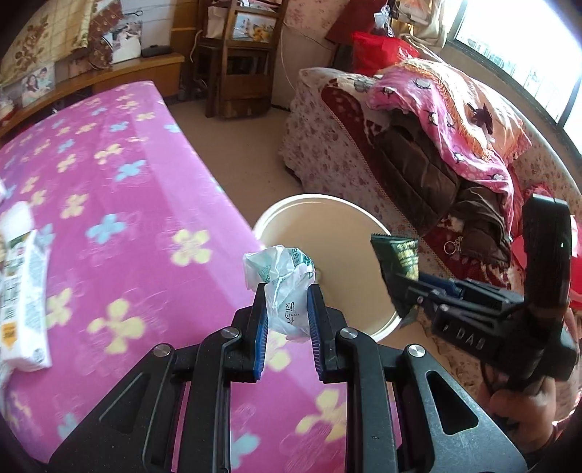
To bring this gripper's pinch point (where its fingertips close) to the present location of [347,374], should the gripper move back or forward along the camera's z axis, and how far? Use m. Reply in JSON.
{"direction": "back", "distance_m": 0.067}

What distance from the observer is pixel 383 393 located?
0.151 feet

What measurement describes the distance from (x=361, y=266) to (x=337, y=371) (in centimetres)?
40.8

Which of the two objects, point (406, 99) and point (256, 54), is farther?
point (256, 54)

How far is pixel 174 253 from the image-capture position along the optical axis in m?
0.173

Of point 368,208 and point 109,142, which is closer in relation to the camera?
point 109,142

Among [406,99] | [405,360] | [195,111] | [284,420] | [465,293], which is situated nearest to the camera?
[405,360]

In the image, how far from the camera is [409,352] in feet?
0.204

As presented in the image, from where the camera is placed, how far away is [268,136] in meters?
1.167

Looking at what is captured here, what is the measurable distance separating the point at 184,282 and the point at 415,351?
0.526ft

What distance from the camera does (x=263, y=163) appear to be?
3.298 feet

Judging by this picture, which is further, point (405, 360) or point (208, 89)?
point (208, 89)

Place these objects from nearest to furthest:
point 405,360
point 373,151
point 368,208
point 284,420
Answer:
point 405,360 < point 284,420 < point 373,151 < point 368,208

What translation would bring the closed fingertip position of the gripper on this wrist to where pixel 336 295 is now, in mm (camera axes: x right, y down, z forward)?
(118, 106, 400)

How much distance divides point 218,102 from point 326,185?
2.790 feet

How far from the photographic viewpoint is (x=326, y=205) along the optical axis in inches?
15.69

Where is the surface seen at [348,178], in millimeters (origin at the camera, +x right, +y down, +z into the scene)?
(194, -191, 691)

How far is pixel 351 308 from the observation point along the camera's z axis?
0.475 metres

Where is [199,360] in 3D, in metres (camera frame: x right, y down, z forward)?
(-0.028, 0.039, 0.060)

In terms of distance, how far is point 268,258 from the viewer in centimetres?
13.0

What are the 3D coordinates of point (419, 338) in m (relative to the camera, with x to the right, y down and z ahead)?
(0.466, 0.357, 0.639)

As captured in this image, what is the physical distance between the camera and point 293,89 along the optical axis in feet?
4.189

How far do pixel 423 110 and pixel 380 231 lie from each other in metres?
0.327

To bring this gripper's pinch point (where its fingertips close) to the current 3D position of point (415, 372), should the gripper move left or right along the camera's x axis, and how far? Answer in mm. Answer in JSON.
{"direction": "right", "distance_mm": 40}

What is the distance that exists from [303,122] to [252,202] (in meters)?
0.365

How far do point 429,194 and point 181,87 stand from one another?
5.303ft

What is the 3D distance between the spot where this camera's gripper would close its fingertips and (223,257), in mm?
79
